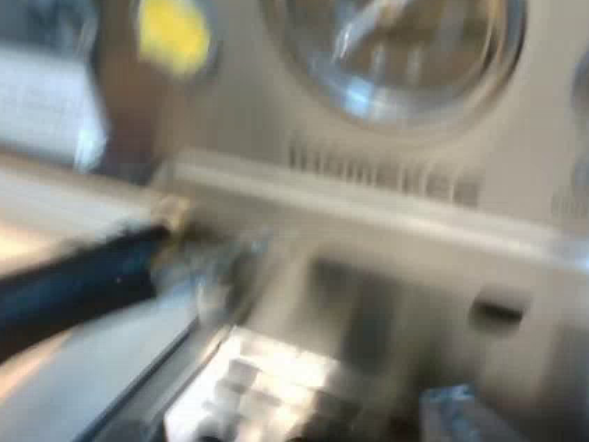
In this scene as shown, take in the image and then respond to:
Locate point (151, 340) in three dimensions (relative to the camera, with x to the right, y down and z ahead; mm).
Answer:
(-73, 61, 428)

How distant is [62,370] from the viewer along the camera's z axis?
16.31 inches

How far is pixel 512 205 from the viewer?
154mm

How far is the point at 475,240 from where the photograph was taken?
16.2 cm

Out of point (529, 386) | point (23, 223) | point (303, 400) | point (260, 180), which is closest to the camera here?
point (260, 180)

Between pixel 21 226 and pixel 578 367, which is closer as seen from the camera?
pixel 578 367

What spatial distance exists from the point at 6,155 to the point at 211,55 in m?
0.078

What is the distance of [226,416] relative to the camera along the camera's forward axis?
0.374 meters

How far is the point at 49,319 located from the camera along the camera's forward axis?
295 millimetres

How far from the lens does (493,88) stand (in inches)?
5.67

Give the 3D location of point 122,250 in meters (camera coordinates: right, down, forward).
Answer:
(-0.067, 0.011, 0.328)

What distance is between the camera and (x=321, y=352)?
38.4 centimetres

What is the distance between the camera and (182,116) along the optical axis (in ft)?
0.597

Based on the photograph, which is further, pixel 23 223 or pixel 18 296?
pixel 23 223

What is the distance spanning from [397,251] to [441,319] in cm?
17.3

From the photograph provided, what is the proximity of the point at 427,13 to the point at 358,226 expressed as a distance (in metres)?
0.047

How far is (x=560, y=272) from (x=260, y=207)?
2.52 inches
